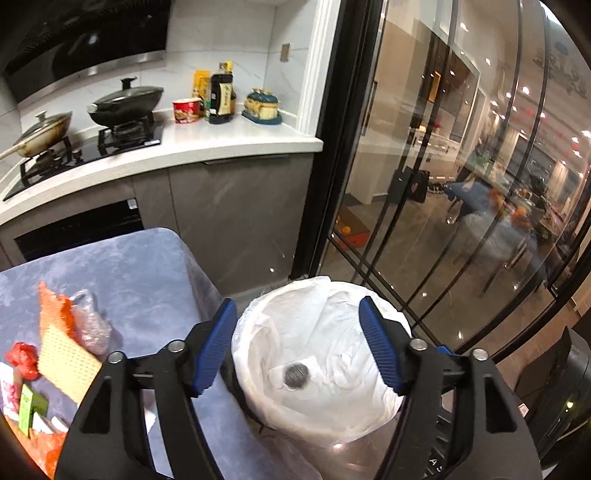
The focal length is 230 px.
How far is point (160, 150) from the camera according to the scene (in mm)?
548

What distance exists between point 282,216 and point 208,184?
34.7 cm

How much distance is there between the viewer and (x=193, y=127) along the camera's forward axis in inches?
29.77

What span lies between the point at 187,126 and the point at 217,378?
2.943 feet

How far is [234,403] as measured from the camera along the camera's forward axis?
208 millimetres

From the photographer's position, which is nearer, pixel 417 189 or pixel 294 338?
pixel 294 338

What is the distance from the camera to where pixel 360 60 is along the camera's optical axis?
0.535m

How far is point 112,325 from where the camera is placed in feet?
0.752

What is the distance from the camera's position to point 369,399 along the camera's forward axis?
0.278m

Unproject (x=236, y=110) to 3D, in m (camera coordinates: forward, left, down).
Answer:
(1.038, 0.320, -0.689)

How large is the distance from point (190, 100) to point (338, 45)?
625 millimetres

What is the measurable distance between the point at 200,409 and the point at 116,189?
24.74 inches

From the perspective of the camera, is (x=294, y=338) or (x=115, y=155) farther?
(x=115, y=155)

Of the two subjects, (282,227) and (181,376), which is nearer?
(181,376)

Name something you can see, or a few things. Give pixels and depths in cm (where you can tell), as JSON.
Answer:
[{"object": "grey metal scouring ball", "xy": [296, 376], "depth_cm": 43.9}, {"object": "white bag", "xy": [321, 355], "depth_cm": 45.1}, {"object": "green packet", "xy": [31, 404]}, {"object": "yellow foam net", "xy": [65, 356]}, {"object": "crumpled clear plastic bag", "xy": [91, 325]}, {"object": "kitchen counter", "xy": [207, 148], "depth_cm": 58.4}]

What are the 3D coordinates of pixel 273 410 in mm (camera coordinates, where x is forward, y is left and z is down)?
(207, 26, 195)

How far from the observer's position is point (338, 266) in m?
0.925

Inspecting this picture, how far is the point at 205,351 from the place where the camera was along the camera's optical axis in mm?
78
